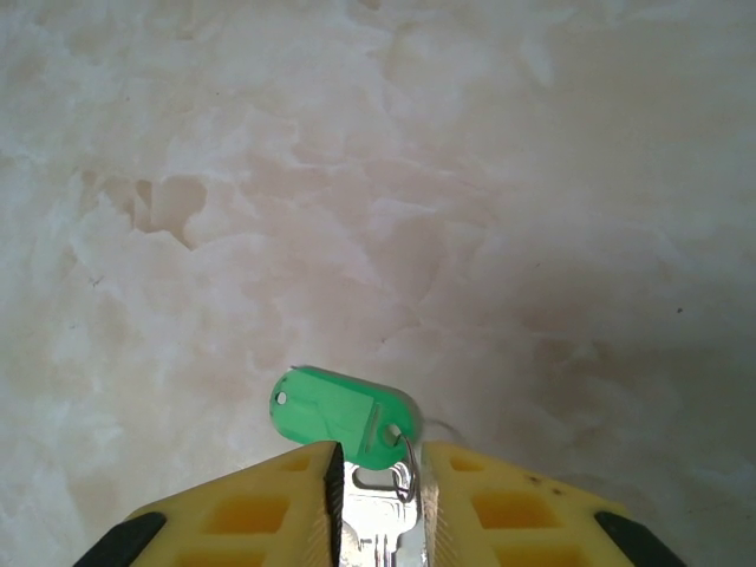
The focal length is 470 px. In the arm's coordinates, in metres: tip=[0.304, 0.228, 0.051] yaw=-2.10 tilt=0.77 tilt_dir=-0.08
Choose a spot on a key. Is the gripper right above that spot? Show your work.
Key: at (345, 414)
Spot straight below the gripper: (435, 444)
Gap right in the picture ~ -0.026 m
Gap up in the picture ~ 0.008 m
Picture right, in the arm's axes = (cos(yaw), sin(yaw)) = (cos(-2.10), sin(-2.10)) = (-0.505, -0.863)
Picture up, in the arm's axes = (-sin(yaw), cos(yaw)) = (0.863, -0.505)
Move = gap right * picture right + gap up * picture up = -0.026 * (-0.505, -0.863) + 0.008 * (0.863, -0.505) = (0.020, 0.018) m
Target = tip + move = (0.304, 0.228) + (0.020, 0.018) = (0.324, 0.246) m
Length of the move = sqrt(0.020**2 + 0.018**2) = 0.027 m
Lined up (within 0.02 m)? 0.027 >= 0.02, so no
